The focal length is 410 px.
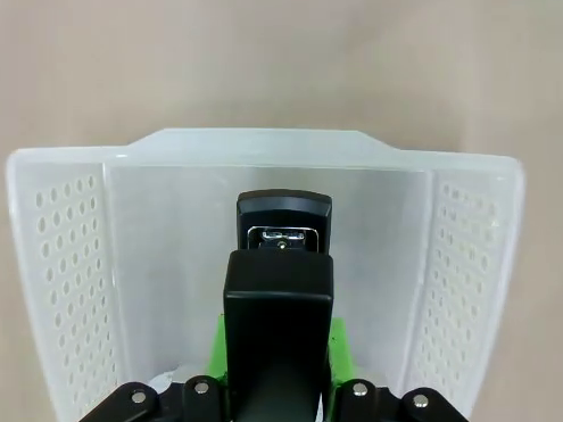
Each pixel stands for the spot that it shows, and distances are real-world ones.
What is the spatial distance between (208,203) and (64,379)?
0.127 meters

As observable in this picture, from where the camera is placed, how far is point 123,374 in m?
0.252

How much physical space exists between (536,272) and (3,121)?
37.0 cm

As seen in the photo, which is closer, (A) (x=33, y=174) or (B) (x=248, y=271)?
(B) (x=248, y=271)

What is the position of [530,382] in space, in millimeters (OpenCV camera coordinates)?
(198, 133, 265)

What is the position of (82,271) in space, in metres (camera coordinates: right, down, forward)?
(-0.107, 0.033, 0.204)

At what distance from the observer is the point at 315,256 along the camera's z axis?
10.4 cm

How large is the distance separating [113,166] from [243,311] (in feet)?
0.550

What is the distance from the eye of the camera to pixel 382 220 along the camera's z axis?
0.235m

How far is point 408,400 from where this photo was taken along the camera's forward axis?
0.097 m

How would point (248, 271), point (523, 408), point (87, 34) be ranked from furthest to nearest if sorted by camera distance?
point (523, 408) > point (87, 34) > point (248, 271)

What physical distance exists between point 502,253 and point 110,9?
244 millimetres

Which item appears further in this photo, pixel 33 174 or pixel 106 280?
pixel 106 280

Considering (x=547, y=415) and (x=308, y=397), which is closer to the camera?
(x=308, y=397)

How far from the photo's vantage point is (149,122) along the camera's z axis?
0.736 feet

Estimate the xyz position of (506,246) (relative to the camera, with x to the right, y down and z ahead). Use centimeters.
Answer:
(9.9, 1.5, 16.3)

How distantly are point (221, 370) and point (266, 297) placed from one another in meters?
0.033

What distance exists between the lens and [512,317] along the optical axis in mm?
252

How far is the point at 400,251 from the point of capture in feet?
0.785

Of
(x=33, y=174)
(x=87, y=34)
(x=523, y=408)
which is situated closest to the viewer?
(x=33, y=174)

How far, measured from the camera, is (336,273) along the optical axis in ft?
0.793

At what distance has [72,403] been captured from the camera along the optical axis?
0.621 feet

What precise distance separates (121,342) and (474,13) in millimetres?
306
